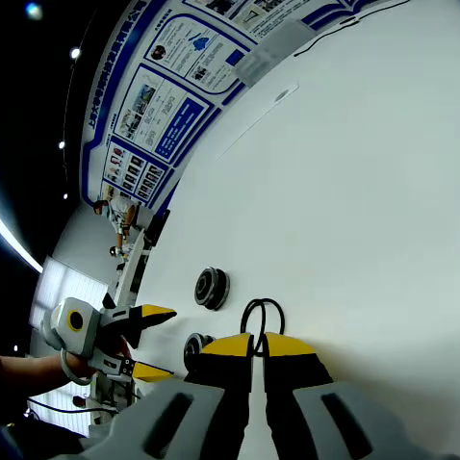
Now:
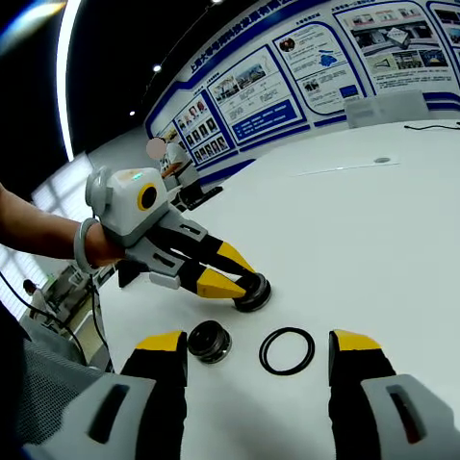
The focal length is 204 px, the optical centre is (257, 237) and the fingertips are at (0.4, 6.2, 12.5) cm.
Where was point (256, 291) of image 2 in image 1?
[210, 287]
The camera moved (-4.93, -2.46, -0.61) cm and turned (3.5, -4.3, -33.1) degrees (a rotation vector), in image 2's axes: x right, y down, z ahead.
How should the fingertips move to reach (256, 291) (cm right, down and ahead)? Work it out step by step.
Same point in image 1: (210, 287)
Lens distortion: small
With the camera's turn undone = (210, 287) rotated by (-3.5, 4.3, 33.1) degrees = (202, 269)
Shift in x = 202 - 256 = -54 px
Pixels from centre = 202 - 257 = -55 px
Depth = (focal length * move right - pixels from centre * move ahead) / shift = (204 * (-4.93) - (-55) * (-0.61)) / (-54) = (-1005.72 - 33.55) / (-54) = -1039.27 / (-54) = 19.2 cm
Right of the camera = (x - centre x) * depth / focal length = (256 - 257) * 19.2 / 204 = -0.1 cm
Down from the camera = (y - centre y) * depth / focal length = (291 - 237) * 19.2 / 204 = 5.1 cm
From the fingertips = (right, down, depth) - fingertips = (-0.1, 5.1, 19.2) - (0.4, 6.2, 12.5) = (-0.5, -1.1, 6.7) cm
Between the fingers? no
